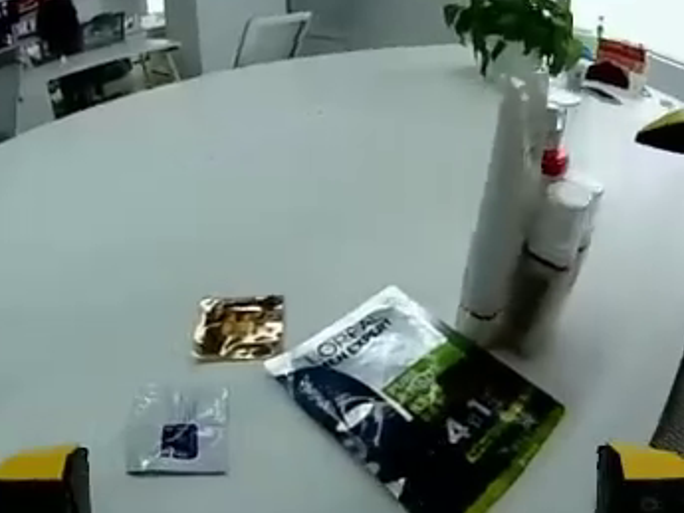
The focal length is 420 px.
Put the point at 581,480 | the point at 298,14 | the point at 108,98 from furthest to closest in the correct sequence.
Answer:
the point at 108,98, the point at 298,14, the point at 581,480

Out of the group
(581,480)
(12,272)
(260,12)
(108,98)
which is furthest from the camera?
(108,98)

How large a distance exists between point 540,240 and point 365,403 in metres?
0.14

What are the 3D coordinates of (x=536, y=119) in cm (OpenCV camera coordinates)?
(9.9, -7.0, 19.0)

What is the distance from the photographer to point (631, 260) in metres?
0.36

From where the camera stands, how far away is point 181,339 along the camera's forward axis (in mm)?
281

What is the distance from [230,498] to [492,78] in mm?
1117

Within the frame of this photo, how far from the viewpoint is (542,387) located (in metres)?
0.24

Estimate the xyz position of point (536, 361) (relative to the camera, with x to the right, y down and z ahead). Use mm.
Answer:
(135, 72, 262)

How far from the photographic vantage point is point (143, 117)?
2.448 ft

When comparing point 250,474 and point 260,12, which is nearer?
point 250,474

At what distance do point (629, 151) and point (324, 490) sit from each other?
30.28 inches

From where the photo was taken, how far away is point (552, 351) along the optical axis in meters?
0.27

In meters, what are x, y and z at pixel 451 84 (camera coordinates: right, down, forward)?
(0.263, -0.419, 0.934)

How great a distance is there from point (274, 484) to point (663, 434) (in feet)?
0.85

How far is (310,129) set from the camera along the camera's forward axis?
633 millimetres

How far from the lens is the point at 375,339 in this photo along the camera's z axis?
0.28 m

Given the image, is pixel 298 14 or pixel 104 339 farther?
pixel 298 14

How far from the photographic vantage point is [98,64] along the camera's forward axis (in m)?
1.94

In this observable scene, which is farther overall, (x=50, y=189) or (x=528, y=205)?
(x=50, y=189)

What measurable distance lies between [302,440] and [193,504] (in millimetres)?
72

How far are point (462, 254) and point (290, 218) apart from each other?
0.17 metres

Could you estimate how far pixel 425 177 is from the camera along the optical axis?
49.3cm
